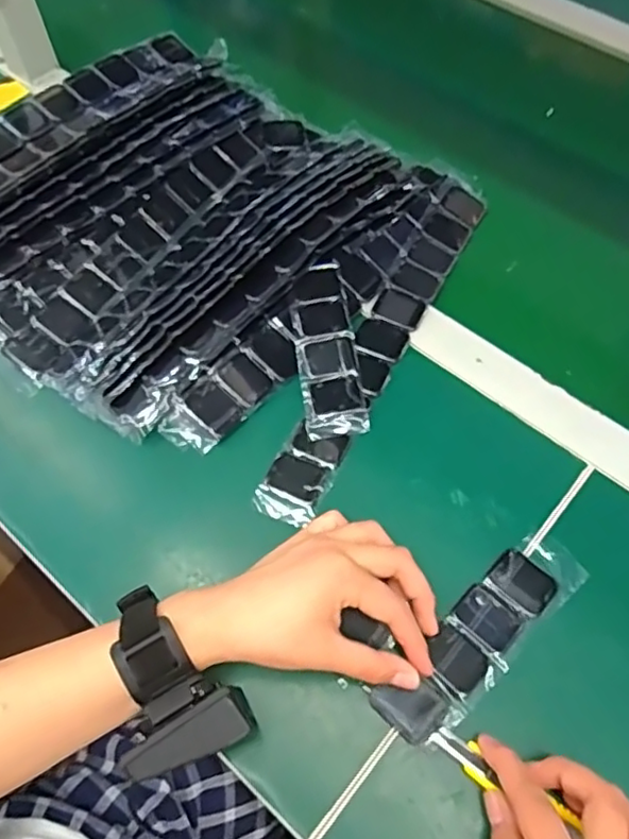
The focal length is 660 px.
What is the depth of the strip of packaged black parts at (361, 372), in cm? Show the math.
Opposite edges: (453, 186), (273, 519)
True size ≈ 29.8 cm
Size in the image = √((453 − 273)² + (519 − 186)²) = 379 px
Distance from the camera = focal length × true size ÷ size in the image = 660 × 29.8 ÷ 379 = 51.9 cm
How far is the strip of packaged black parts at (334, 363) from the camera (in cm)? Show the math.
Opposite edges: (315, 266), (340, 436)
True size ≈ 13.0 cm
Size in the image = √((340 − 315)² + (436 − 266)²) = 172 px
Distance from the camera = focal length × true size ÷ size in the image = 660 × 13.0 ÷ 172 = 49.9 cm
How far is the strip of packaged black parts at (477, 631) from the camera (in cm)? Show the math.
Opposite edges: (568, 550), (396, 731)
True size ≈ 15.4 cm
Size in the image = √((568 − 396)² + (731 − 550)²) = 250 px
Distance from the camera = focal length × true size ÷ size in the image = 660 × 15.4 ÷ 250 = 40.7 cm
